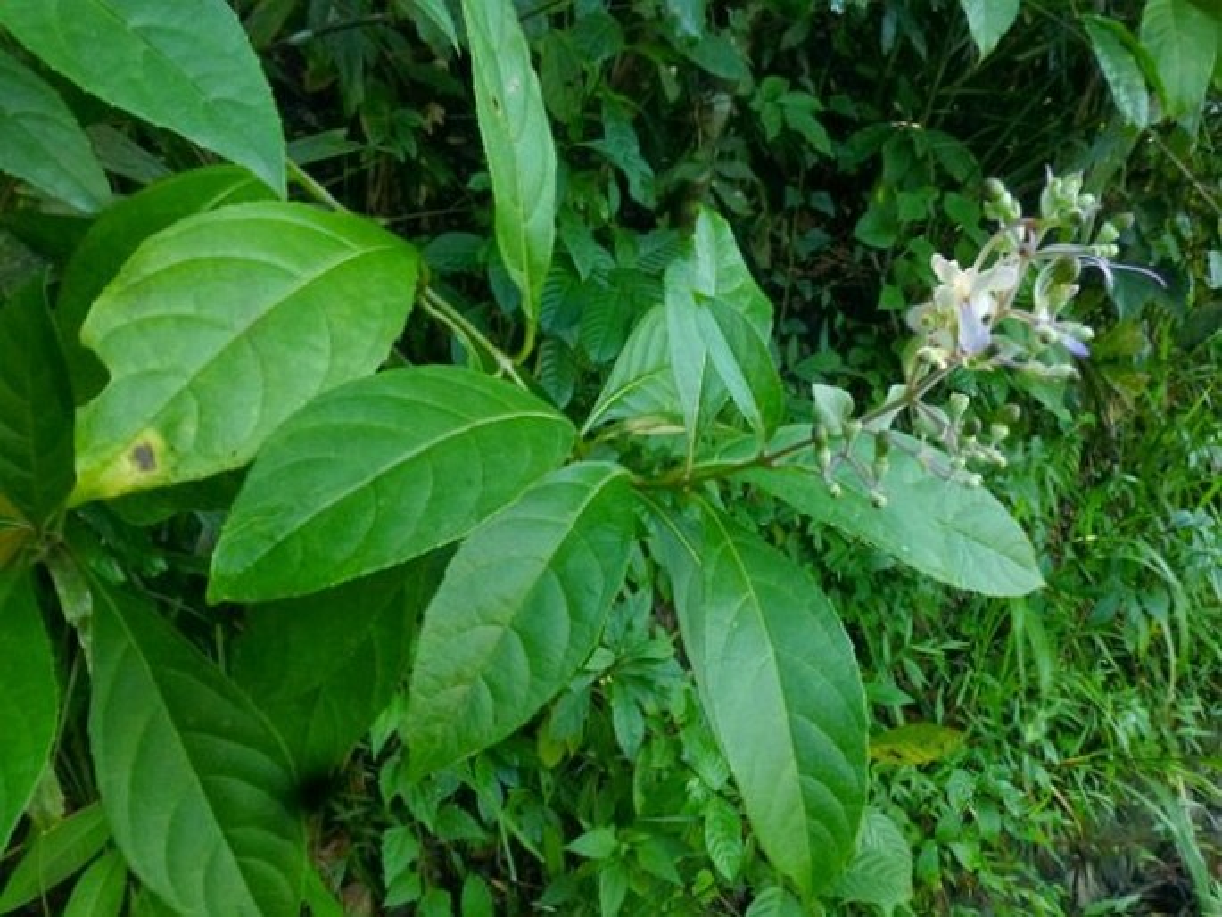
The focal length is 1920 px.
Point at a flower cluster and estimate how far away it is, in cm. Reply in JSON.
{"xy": [985, 330], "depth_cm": 71.2}
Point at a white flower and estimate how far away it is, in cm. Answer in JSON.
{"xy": [971, 298], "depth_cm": 72.0}
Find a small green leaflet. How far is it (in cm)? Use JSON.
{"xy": [380, 477], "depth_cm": 60.3}
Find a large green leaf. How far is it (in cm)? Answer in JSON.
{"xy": [776, 694], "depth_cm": 65.0}
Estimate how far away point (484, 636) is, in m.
0.624
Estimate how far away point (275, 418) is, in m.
0.591
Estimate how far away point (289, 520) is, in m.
0.585
